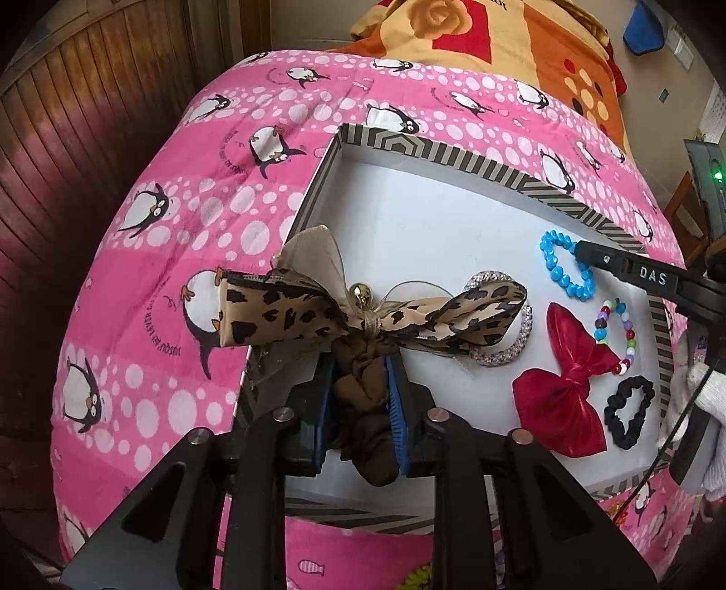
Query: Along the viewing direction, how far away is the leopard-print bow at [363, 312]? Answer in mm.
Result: It's roughly 130 mm from the lens.
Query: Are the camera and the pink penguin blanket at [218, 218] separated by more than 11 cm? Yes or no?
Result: yes
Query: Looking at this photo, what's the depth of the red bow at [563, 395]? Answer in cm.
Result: It's about 12.2 cm away.
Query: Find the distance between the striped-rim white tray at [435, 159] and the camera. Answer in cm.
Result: Somewhere near 18.7 cm.
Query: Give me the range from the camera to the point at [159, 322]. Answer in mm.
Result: Roughly 133 mm.
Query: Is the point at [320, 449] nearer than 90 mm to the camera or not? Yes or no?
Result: yes
